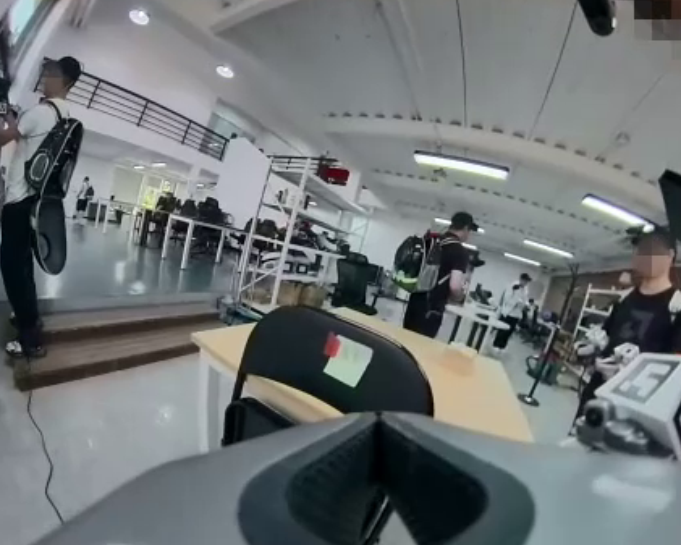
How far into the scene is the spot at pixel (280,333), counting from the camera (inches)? 19.9 in
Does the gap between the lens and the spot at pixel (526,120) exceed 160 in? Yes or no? No
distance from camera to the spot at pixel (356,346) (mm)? 430 mm
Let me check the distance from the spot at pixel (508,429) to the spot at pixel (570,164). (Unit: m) 3.017 m
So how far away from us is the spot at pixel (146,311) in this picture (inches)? 73.8 in
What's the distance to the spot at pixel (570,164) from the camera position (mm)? 1928 mm
